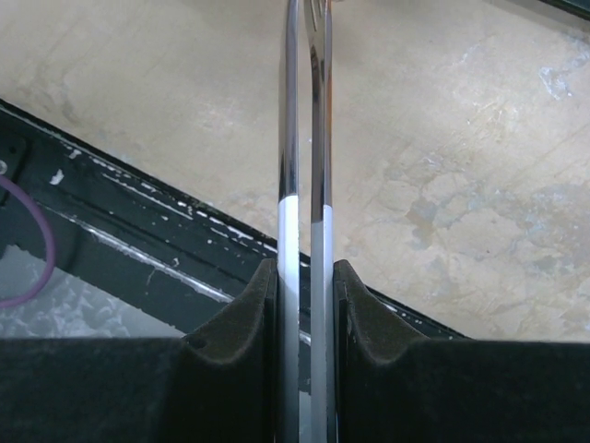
Q: Find the distance between point (261, 185) and the camera. (in meters) A rough figure will do. Leave out the unit.
A: 0.37
Q: At what distance from the camera does point (546, 248) appear in meters? A rough figure will do. Leave out the unit.
A: 0.36
Q: Point (90, 296) is how far from point (261, 185) in meters? A rough figure will do. Leave out the unit.
A: 0.19
Q: Say whether point (90, 296) is located less than 0.6 m from the camera that shot this. Yes or no?
A: Yes.
Q: Distance from point (406, 57) to point (171, 241) in meters? A rough figure will do. Leave out the unit.
A: 0.27
Q: Please tell me the depth of point (406, 57) as seen from the camera. (in meters) A rough figure will do. Leave out the unit.
A: 0.36
